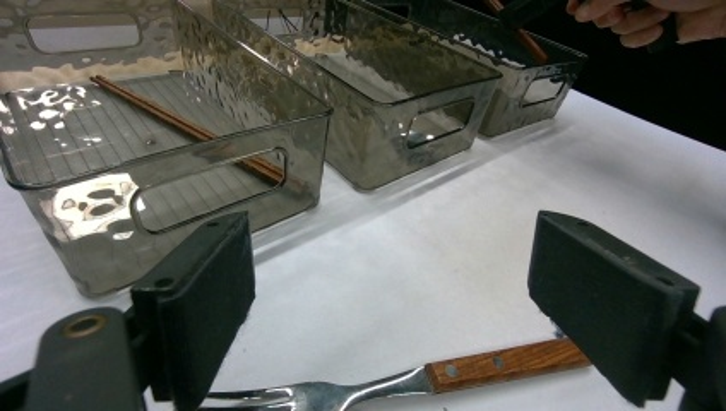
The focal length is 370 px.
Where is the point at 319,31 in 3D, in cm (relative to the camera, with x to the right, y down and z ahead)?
(-5.6, -22.6, 48.0)

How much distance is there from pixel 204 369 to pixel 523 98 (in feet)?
1.28

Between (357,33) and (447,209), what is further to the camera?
(357,33)

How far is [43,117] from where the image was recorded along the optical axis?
299 mm

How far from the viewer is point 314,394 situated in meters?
0.17

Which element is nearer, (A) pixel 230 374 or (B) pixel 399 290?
(A) pixel 230 374

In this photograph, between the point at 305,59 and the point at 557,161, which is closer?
the point at 305,59

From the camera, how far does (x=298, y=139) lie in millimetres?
217

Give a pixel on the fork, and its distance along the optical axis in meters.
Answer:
[478, 369], 0.181 meters

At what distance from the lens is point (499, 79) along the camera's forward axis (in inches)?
12.59

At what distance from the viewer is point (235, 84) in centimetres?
31.3

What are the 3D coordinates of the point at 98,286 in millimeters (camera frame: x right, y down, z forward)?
(-133, 41, 185)

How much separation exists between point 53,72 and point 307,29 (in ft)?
0.88

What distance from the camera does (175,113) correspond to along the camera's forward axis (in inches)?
13.12

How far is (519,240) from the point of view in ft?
0.92

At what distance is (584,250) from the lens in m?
0.08

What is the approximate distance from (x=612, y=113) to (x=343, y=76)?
1.247ft

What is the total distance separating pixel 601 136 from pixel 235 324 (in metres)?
0.50
